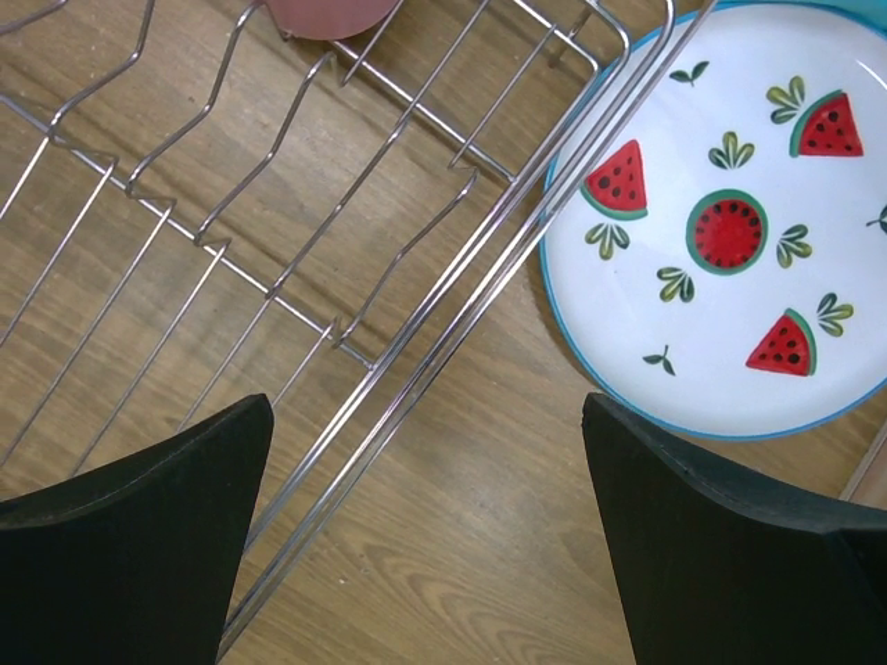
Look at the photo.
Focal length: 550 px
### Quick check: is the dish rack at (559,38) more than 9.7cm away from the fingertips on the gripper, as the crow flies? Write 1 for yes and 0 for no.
1

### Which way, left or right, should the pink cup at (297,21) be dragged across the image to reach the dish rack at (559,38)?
right

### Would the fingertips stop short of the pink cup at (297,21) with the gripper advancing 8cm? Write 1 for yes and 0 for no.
1

